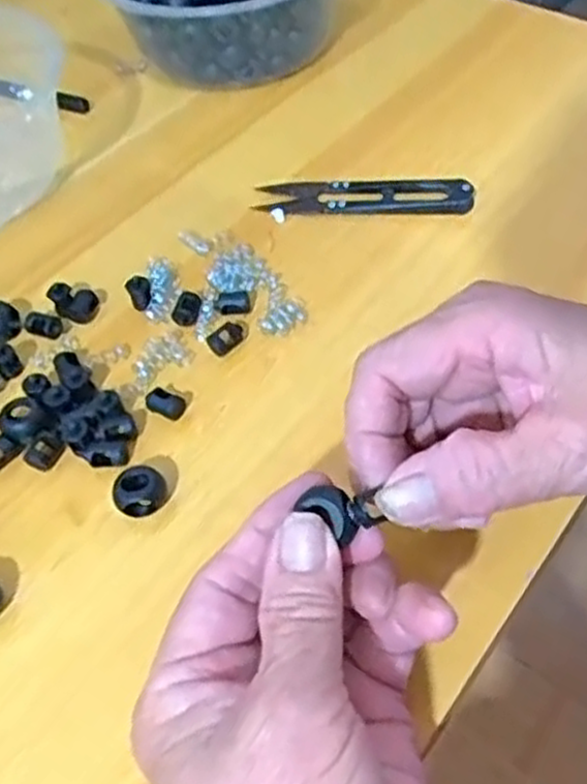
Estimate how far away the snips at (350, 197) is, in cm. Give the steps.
Opposite edges: (253, 206), (475, 199)
True span ≈ 10.2 cm
Span in the image = √((475 − 253)² + (206 − 199)²) = 222 px
Focal length ≈ 800 px
Distance = focal length × true span ÷ span in the image = 800 × 10.2 ÷ 222 = 36.8 cm
